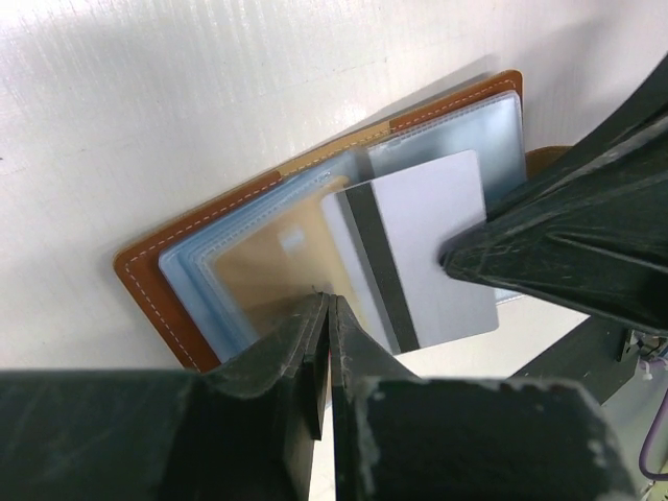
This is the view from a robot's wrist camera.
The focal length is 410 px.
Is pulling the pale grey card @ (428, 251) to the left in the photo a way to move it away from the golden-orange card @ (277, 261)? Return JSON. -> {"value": "no"}
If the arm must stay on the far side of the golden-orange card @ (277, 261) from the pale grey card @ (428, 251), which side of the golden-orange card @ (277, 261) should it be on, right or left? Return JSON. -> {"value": "left"}
